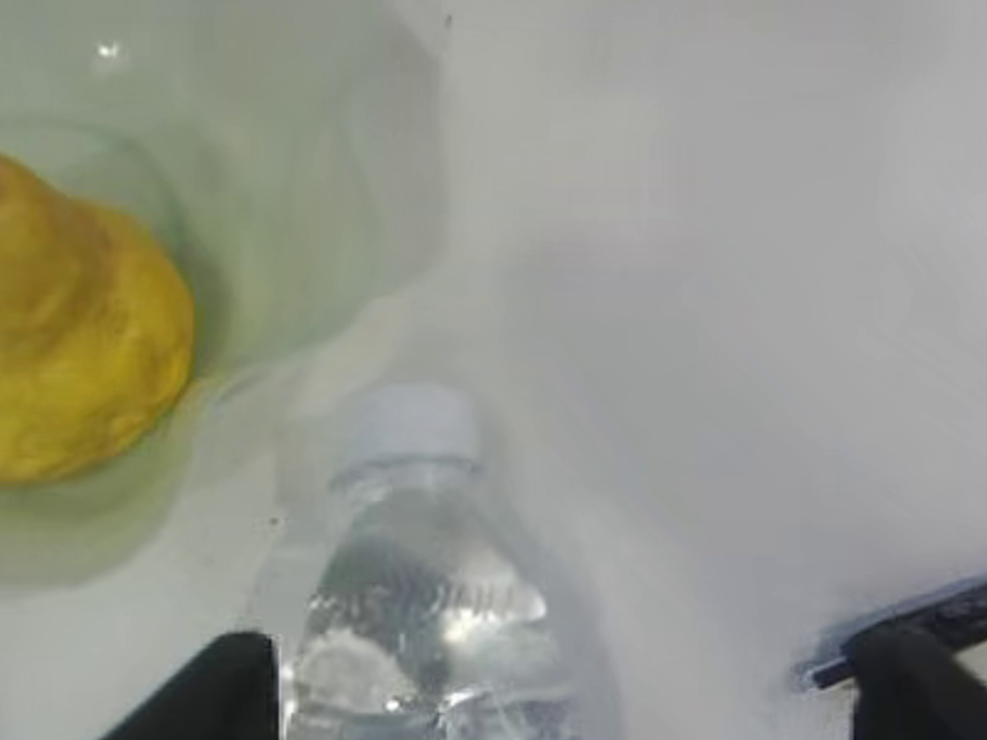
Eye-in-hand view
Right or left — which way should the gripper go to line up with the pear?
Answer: Left.
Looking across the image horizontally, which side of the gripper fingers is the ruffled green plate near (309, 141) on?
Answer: Left.
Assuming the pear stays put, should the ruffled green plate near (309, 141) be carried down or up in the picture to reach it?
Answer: Down.
